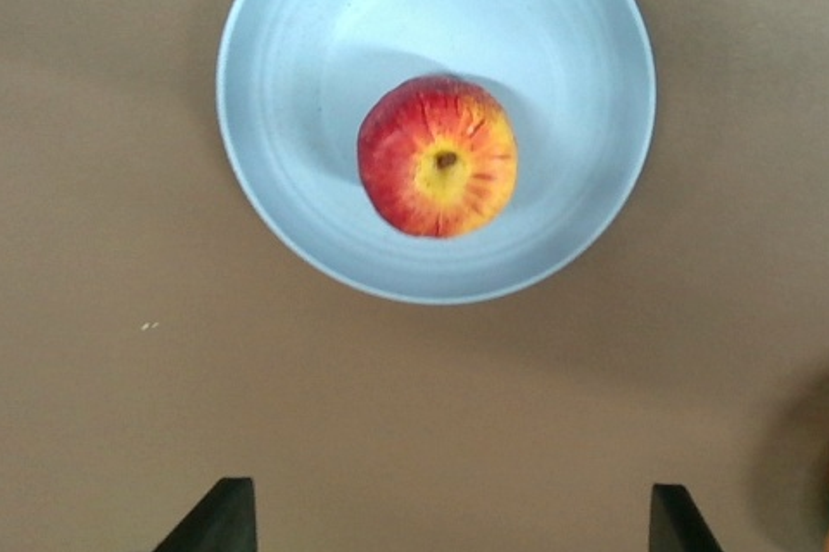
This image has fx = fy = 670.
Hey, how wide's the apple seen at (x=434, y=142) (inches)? 2.6in
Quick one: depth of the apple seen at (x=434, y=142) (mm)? 274mm
